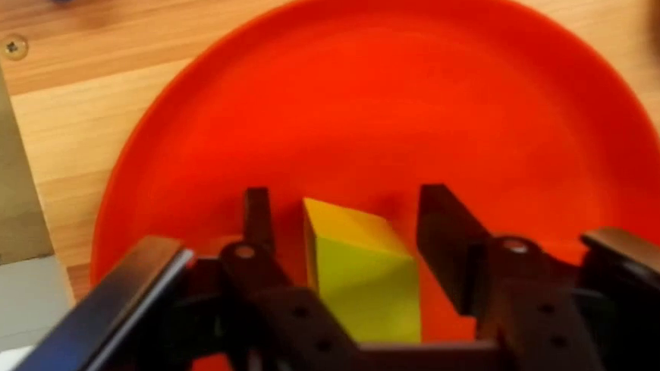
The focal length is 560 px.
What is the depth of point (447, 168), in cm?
18.5
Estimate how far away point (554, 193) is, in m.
0.186
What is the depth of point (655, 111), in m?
0.187
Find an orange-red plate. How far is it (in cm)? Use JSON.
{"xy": [380, 75], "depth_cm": 17.8}
